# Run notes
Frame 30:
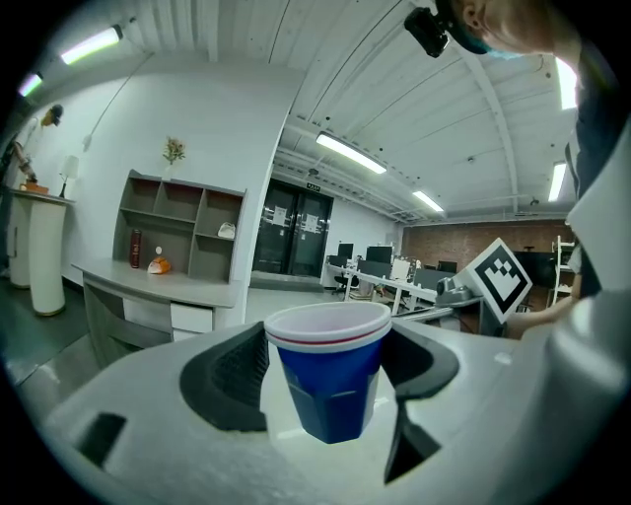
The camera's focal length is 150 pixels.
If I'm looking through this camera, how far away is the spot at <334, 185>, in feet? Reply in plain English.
Roughly 12.9 feet.
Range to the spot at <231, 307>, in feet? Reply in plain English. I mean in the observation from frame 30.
Looks like 1.9 feet.
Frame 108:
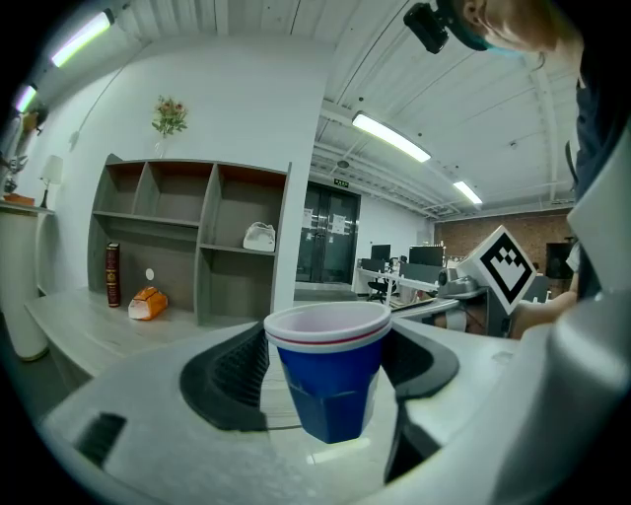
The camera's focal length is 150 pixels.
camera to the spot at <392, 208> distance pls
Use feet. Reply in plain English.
13.1 feet or so.
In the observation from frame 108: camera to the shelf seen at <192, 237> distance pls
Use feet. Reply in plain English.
Somewhere near 1.6 feet.
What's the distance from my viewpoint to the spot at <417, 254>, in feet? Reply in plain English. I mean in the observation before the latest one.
It's roughly 15.4 feet from the lens.
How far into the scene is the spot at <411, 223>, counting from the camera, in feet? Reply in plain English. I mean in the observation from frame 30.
16.4 feet from the camera.
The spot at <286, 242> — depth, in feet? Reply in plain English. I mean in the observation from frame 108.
Somewhere near 2.0 feet.
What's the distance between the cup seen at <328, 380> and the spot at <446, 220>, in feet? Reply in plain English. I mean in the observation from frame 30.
I'd say 18.6 feet.
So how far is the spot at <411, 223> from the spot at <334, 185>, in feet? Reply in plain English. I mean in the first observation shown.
The distance is about 10.9 feet.
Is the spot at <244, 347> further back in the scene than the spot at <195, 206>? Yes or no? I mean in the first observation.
no
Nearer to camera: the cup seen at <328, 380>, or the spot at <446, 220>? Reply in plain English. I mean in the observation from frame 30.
The cup seen at <328, 380> sits closer.
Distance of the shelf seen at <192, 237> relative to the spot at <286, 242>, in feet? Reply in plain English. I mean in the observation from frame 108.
approx 1.3 feet
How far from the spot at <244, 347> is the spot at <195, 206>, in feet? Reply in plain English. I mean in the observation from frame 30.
Estimated: 3.8 feet.
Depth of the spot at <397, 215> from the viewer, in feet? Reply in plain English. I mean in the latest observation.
13.3 feet or so.
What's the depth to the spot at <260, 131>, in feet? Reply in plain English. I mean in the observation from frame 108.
1.8 feet, roughly.
